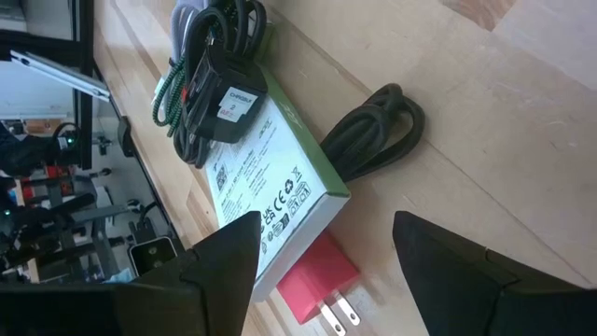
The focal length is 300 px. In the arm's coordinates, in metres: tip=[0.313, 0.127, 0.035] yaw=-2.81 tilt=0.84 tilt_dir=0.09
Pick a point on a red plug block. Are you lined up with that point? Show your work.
Red plug block: at (312, 279)
Going straight down, the gripper lands at: (398, 197)
Offset right in the image ≈ -0.026 m
Offset up in the image ≈ -0.043 m
Image right, in the arm's axes = (cos(yaw), sin(yaw)) = (cos(-2.81), sin(-2.81)) = (-0.946, -0.326)
Image up, in the arm's axes = (-sin(yaw), cos(yaw)) = (0.326, -0.946)
Move = offset right · image right + offset up · image up = -0.026 · (-0.946, -0.326) + (-0.043) · (0.326, -0.946) = (0.011, 0.049) m
New position = tip + move = (0.313, 0.127) + (0.011, 0.049) = (0.324, 0.176) m
Distance to move = √(0.011² + 0.049²) = 0.050 m
Lined up (within 0.02 m)? 0.050 ≥ 0.02, so no
